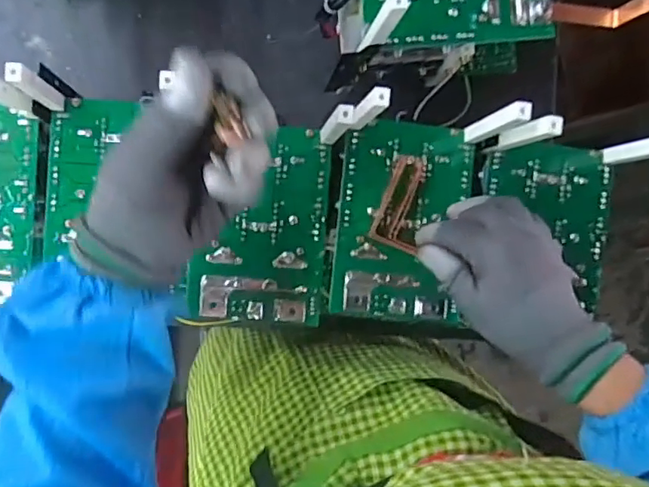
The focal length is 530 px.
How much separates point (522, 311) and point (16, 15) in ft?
1.83

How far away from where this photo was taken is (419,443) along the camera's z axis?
1.288ft

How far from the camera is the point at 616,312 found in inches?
55.65

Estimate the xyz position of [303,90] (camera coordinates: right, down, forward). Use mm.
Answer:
(-23, -162, 556)

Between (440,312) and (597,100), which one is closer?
(440,312)

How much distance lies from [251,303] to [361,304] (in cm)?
9.3

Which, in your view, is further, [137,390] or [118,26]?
[118,26]

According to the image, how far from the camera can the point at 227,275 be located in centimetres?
43.7

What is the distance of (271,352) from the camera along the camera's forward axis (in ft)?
1.89

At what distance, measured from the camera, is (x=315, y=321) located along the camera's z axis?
0.45 m

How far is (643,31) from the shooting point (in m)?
1.10

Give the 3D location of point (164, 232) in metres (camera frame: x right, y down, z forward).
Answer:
(-0.092, -0.006, 0.295)

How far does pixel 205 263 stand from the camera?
432 millimetres

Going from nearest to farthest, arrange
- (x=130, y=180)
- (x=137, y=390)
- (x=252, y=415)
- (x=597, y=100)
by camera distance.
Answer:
(x=130, y=180), (x=137, y=390), (x=252, y=415), (x=597, y=100)

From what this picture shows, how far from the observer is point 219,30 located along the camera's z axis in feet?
1.85

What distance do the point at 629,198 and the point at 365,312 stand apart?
1.39m

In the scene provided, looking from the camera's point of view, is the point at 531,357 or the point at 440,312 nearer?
the point at 531,357

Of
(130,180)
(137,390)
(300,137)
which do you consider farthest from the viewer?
(300,137)

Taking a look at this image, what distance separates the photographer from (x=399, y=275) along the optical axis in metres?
0.46

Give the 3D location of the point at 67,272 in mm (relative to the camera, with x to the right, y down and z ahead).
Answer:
(-147, 16, 289)

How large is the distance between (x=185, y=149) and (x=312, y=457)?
11.35 inches

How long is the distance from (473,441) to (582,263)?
191 millimetres

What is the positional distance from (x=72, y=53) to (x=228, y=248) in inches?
11.72
